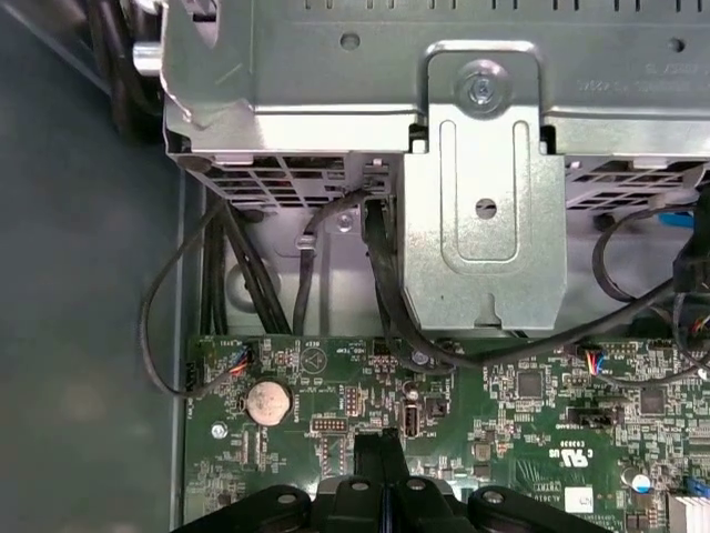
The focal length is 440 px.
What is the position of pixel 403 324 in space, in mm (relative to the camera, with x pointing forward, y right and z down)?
(145, 17, 18)

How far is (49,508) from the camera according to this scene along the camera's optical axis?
119 millimetres

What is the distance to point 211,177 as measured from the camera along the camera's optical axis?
16.5 cm

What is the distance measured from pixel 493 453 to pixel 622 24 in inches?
6.96

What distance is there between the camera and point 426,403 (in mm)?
205

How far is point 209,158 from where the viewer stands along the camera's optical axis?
141mm

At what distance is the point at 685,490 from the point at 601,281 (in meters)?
0.11

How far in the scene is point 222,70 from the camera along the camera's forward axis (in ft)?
0.42

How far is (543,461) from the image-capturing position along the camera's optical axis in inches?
8.06

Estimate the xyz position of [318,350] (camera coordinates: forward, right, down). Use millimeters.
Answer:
(209, -16, 38)

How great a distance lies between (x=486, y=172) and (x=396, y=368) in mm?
110

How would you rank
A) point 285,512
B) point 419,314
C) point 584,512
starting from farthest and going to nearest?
point 584,512, point 419,314, point 285,512

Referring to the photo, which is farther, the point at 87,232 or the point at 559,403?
the point at 559,403

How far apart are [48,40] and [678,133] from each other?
0.19m

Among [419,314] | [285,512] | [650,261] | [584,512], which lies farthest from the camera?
[650,261]

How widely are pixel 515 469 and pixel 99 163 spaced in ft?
0.70

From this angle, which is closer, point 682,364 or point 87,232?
point 87,232

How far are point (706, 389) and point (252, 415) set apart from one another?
0.701 feet

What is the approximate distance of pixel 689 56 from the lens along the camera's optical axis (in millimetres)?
132

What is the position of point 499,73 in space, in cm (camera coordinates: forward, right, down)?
(13.2, 4.5, -6.0)

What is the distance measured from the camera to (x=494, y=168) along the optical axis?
0.430ft

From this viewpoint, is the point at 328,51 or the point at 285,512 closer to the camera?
the point at 285,512

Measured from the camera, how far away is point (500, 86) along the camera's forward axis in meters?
0.13
